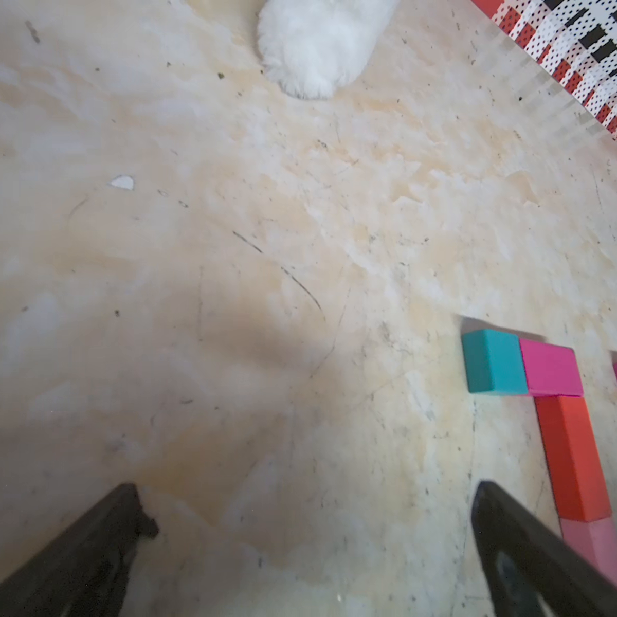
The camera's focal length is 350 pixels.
range the red-orange block seen at (581, 497) to the magenta block seen at (550, 367):
6 cm
the red-orange block seen at (581, 497) width estimate:
3 cm
viewer distance to the teal block seen at (492, 352):
18 cm
the red-orange block seen at (581, 497) camera distance:
18 cm
